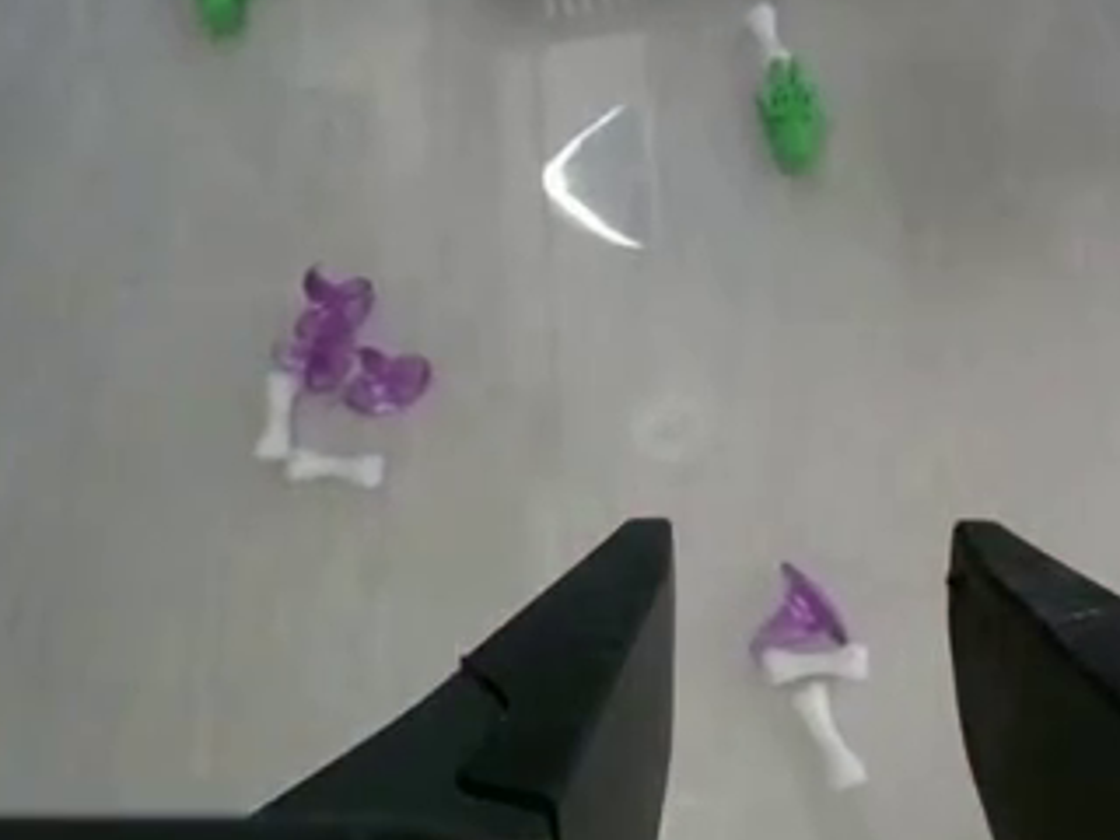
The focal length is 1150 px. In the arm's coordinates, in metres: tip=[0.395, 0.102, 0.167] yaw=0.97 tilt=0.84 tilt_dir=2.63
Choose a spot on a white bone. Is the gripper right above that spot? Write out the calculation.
White bone: pixel (827, 729)
Going straight down, the gripper lands at: (845, 817)
Error right in the picture ~ -0.004 m
Error up in the picture ~ 0.019 m
Picture right, in the arm's axes = (cos(yaw), sin(yaw)) = (cos(0.97), sin(0.97)) = (0.565, 0.825)
Picture up, in the arm's axes = (-sin(yaw), cos(yaw)) = (-0.825, 0.565)
Move = error right * picture right + error up * picture up = -0.004 * (0.565, 0.825) + 0.019 * (-0.825, 0.565) = (-0.018, 0.007) m
New position = tip + move = (0.395, 0.102) + (-0.018, 0.007) = (0.377, 0.109) m
Distance to move = sqrt((-0.018)**2 + 0.007**2) = 0.019 m
Lined up (within 0.02 m)? 0.019 < 0.02, so yes
